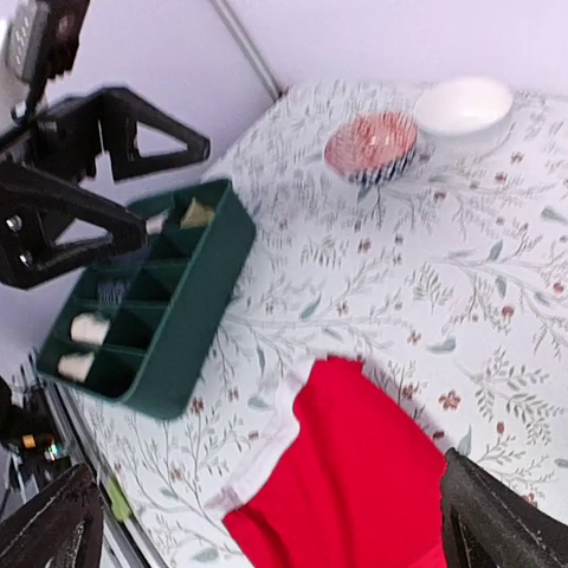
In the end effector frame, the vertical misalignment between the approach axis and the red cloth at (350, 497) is 18.0 cm down.
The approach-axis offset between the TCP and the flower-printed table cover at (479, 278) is 24.1 cm.
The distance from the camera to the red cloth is 27.5 cm.
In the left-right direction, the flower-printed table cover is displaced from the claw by 19.7 cm to the right.
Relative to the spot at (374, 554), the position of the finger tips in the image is higher.
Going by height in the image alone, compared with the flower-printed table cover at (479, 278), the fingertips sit lower.
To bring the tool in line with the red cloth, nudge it right.
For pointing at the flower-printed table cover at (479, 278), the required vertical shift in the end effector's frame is down.
